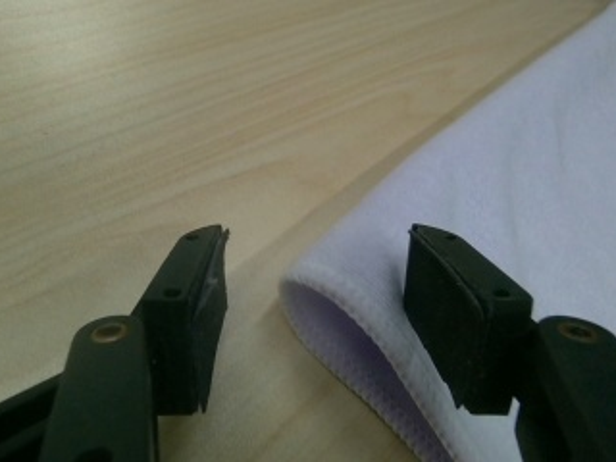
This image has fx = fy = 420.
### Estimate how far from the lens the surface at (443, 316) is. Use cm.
around 8.4 cm

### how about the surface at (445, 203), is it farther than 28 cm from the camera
nope

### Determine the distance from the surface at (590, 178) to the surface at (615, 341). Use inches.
around 7.1 in

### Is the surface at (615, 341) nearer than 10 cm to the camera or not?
yep

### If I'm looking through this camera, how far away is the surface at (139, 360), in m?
around 0.059 m

